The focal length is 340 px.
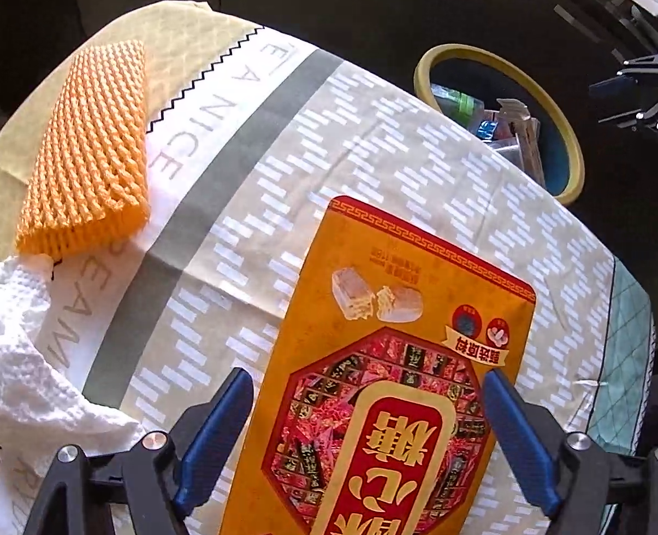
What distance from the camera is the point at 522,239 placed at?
19.4 centimetres

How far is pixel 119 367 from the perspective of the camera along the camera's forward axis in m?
0.131

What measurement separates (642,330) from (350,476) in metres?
0.290

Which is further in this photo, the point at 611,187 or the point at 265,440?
the point at 611,187

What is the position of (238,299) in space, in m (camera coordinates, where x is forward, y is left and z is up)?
(0.151, 0.042, -0.014)

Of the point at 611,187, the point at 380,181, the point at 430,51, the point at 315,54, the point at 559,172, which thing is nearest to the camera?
the point at 380,181

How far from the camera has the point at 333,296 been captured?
0.132 m

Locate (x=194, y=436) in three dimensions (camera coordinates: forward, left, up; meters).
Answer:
(0.076, 0.037, -0.044)

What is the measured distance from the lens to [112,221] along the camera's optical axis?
12.5 cm

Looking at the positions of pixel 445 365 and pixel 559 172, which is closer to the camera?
pixel 445 365

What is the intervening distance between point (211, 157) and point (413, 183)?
11.5cm

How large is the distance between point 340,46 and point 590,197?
82.8cm

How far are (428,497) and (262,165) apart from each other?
0.602 feet

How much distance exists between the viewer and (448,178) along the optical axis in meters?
0.195

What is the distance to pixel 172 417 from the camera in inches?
5.12

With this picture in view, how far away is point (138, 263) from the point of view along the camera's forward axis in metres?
0.146

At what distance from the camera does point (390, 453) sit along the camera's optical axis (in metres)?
0.122

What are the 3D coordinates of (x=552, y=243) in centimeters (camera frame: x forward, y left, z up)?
(20.0, -15.7, 1.9)

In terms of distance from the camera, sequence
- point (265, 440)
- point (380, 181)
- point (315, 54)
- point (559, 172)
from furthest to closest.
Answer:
1. point (559, 172)
2. point (315, 54)
3. point (380, 181)
4. point (265, 440)

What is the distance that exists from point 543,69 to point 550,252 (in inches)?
26.42

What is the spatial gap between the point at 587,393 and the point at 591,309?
6.4cm

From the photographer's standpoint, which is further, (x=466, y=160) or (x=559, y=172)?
(x=559, y=172)

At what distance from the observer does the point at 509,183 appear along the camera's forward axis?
205 millimetres
